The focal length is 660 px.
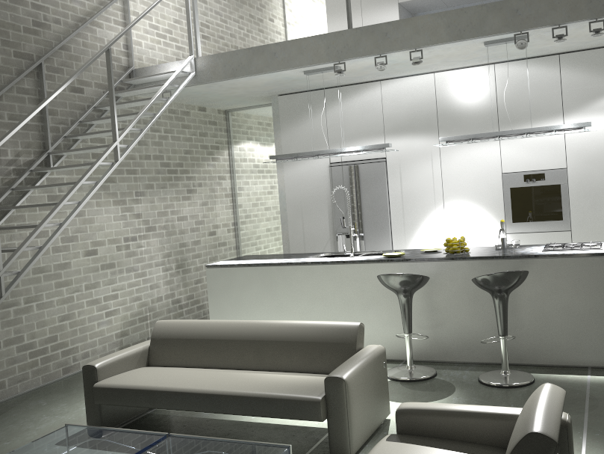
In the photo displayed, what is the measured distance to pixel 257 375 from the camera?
15.5 feet

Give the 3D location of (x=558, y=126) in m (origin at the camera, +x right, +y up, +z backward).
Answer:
(2.41, 0.94, -6.19)

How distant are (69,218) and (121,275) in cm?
203

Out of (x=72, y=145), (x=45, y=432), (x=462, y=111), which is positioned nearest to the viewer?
(x=45, y=432)

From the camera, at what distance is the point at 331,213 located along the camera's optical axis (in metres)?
8.57

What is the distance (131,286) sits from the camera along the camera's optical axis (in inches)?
305

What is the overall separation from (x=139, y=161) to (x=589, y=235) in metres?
5.24

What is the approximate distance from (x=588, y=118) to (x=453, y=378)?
11.4ft

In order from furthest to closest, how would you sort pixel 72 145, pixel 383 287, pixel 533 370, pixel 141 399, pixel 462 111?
pixel 462 111 > pixel 72 145 > pixel 383 287 > pixel 533 370 > pixel 141 399

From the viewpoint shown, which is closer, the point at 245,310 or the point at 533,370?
the point at 533,370

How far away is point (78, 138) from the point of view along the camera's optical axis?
6914 millimetres

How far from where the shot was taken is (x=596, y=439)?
4148mm

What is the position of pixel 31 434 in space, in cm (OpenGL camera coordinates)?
(-205, -157, -507)

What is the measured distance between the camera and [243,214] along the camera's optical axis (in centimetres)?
986

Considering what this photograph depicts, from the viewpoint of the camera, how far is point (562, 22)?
19.3 feet

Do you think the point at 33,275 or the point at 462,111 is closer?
the point at 33,275

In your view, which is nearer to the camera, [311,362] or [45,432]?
[311,362]

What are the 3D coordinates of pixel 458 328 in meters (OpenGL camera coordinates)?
(1.43, -0.93, -6.08)

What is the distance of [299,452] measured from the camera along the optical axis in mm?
4321

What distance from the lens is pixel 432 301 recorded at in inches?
243

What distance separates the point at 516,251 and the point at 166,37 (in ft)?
17.1

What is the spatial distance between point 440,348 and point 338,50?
3139 millimetres

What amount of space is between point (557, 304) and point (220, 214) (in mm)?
5205
